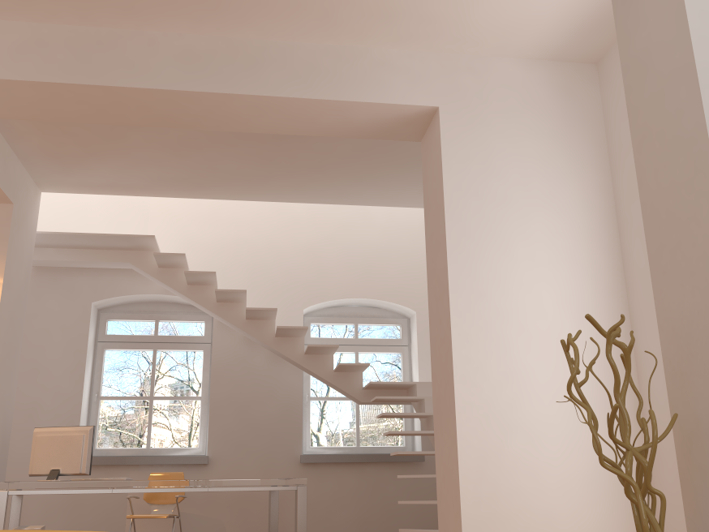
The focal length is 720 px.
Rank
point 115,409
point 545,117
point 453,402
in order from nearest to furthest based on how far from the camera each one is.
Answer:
point 453,402
point 545,117
point 115,409

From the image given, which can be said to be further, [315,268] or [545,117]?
[315,268]

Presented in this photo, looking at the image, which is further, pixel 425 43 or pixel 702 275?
pixel 425 43

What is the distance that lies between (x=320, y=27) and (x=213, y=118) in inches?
36.0

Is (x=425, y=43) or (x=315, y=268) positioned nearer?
(x=425, y=43)

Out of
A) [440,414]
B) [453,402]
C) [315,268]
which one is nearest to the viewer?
[453,402]

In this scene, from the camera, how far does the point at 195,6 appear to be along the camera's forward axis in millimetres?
4227

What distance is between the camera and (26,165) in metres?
6.28

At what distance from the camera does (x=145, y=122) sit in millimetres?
4734

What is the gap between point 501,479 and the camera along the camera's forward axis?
395 cm

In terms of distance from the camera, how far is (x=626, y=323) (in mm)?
4335

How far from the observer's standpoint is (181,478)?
6.95m

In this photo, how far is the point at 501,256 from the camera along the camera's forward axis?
4.35m

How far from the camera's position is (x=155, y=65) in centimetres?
438

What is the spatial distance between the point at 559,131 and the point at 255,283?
439cm

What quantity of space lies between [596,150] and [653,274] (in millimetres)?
2786

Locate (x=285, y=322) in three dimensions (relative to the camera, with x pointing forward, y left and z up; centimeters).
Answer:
(806, 77, -63)

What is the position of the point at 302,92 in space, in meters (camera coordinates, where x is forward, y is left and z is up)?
(4.47, 0.33, 1.08)

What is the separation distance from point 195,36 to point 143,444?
6476 mm

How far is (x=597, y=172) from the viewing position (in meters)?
4.62

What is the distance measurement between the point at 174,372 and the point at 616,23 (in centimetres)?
844

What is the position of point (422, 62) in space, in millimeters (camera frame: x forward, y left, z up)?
(4666, -441, 1327)

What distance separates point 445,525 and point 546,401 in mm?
922
